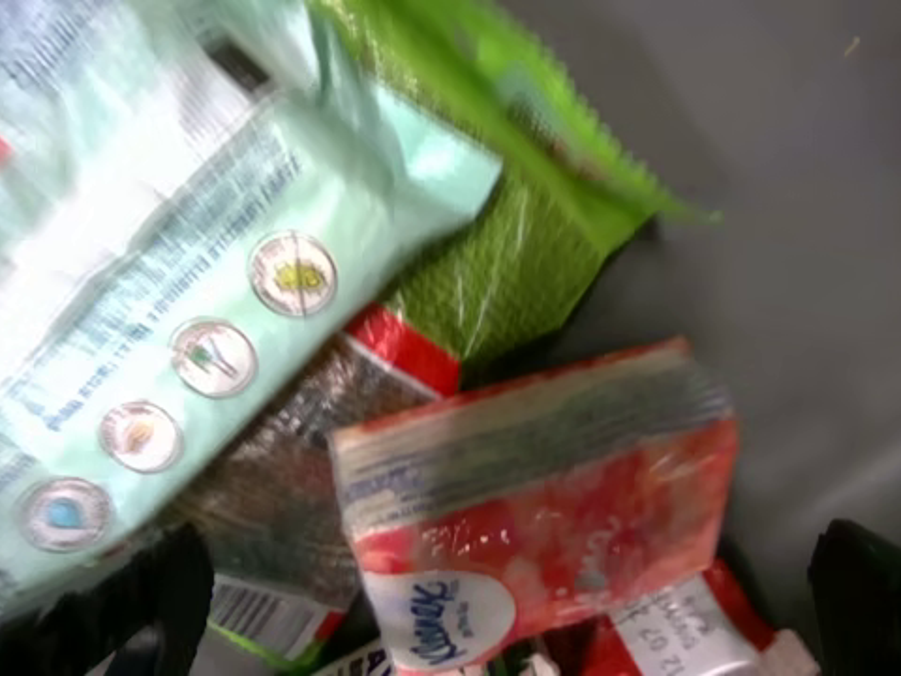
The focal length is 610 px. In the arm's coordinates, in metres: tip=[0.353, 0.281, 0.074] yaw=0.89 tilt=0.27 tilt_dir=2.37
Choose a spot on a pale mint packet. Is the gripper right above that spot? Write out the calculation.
Pale mint packet: at (254, 207)
Going straight down, the gripper lands at: (509, 540)
Gap right in the picture ≈ -0.038 m
Gap up in the picture ≈ 0.053 m
Picture right, in the arm's axes = (cos(yaw), sin(yaw)) = (cos(0.89), sin(0.89)) = (0.629, 0.777)
Picture up, in the arm's axes = (-sin(yaw), cos(yaw)) = (-0.777, 0.629)
Move = gap right · picture right + gap up · picture up = -0.038 · (0.629, 0.777) + 0.053 · (-0.777, 0.629) = (-0.065, 0.004) m
New position = tip + move = (0.353, 0.281) + (-0.065, 0.004) = (0.288, 0.285) m
Length of the move = √((-0.065)² + 0.004²) = 0.065 m
Lined up (within 0.02 m)? 0.065 ≥ 0.02, so no
